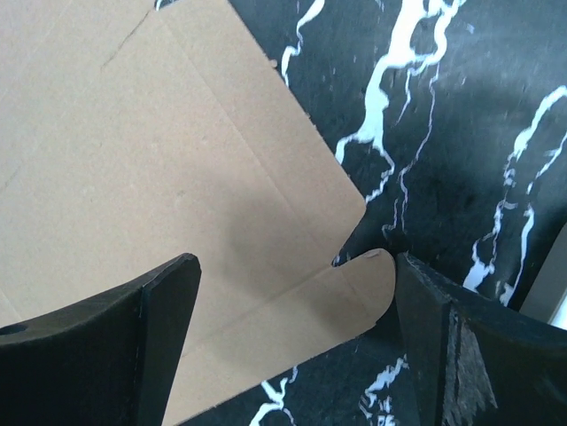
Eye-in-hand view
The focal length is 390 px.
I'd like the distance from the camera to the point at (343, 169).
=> 14.9 centimetres
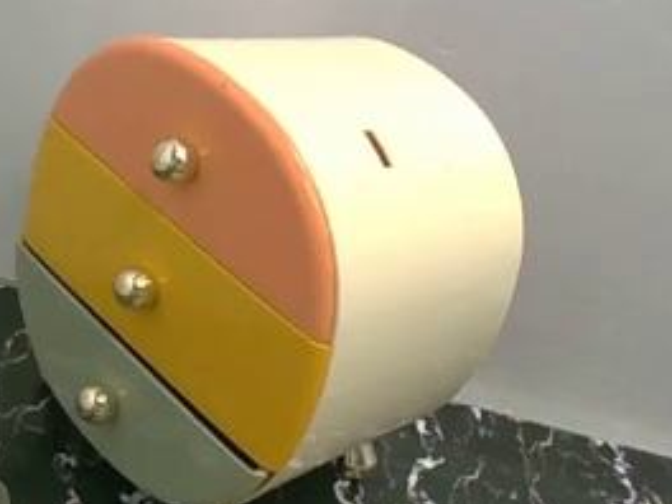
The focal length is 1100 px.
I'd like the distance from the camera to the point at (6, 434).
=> 63.9 centimetres
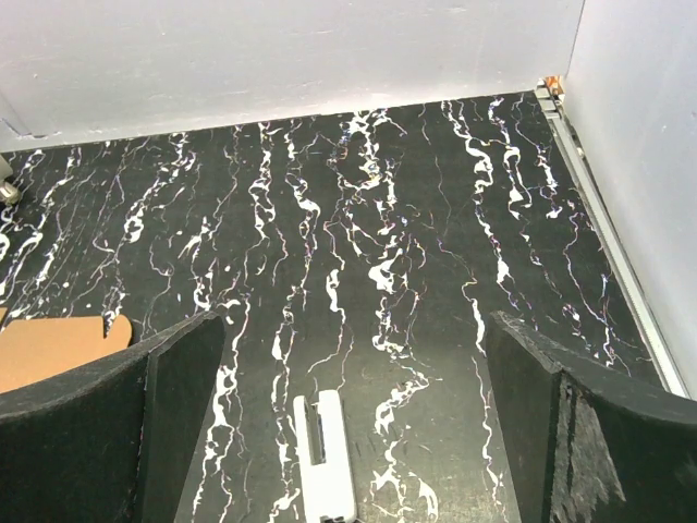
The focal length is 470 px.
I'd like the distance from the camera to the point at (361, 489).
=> 38.0 centimetres
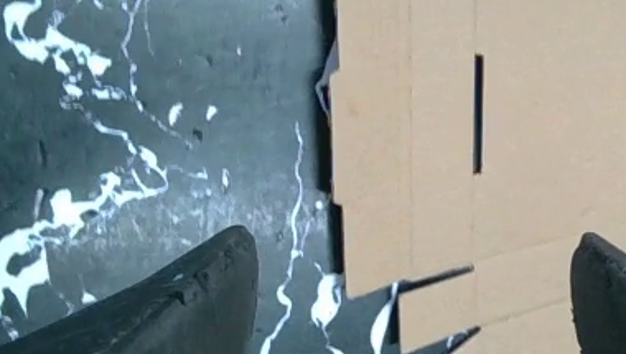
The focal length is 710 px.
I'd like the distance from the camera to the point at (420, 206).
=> 28.3 centimetres
